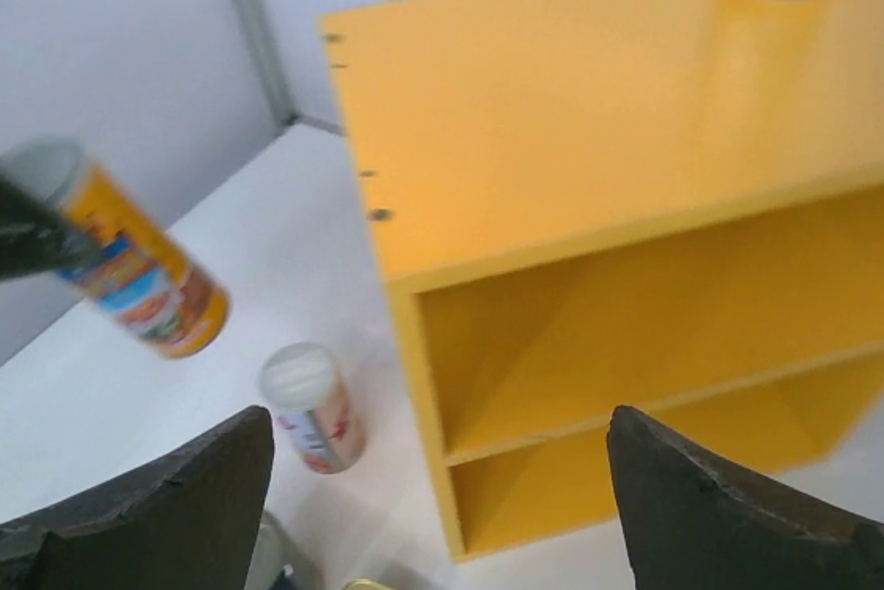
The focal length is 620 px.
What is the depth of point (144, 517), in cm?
8.7
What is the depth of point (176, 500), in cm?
9.6
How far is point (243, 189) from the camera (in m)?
0.857
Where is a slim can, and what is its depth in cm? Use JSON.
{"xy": [148, 284], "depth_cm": 36.5}
